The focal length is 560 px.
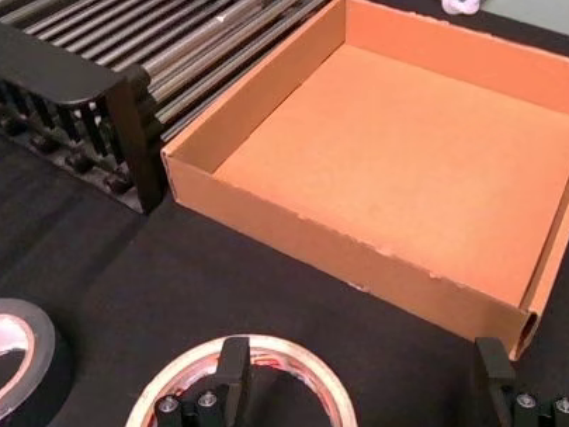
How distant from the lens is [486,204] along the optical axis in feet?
0.997

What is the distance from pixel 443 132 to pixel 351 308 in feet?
0.472

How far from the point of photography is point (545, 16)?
421 millimetres

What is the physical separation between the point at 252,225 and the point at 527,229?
0.486 ft

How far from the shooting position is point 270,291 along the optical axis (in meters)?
0.276

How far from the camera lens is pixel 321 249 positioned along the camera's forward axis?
0.881 feet

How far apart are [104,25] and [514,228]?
13.31 inches

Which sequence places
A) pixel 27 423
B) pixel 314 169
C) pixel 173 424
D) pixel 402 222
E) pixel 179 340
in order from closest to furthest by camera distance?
pixel 173 424
pixel 27 423
pixel 179 340
pixel 402 222
pixel 314 169

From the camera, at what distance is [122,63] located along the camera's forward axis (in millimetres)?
399

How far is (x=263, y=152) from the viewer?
1.129ft

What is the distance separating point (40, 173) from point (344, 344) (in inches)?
8.41

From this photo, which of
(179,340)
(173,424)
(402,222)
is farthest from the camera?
(402,222)

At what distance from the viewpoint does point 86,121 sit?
0.993 feet

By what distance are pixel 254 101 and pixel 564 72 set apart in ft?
0.655

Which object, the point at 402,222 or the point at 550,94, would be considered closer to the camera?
the point at 402,222

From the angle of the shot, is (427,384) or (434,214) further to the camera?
(434,214)

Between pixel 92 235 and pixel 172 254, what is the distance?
48 millimetres

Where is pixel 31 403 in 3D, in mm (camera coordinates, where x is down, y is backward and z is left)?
(73, -227, 96)

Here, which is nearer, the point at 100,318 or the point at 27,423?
the point at 27,423

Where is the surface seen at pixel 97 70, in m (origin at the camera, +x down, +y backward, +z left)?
(-0.066, -0.262, 0.085)

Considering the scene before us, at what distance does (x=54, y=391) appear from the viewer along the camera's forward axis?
23.7 centimetres

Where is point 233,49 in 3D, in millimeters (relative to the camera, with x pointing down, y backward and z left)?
(-100, -338, 30)

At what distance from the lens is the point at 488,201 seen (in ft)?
0.999
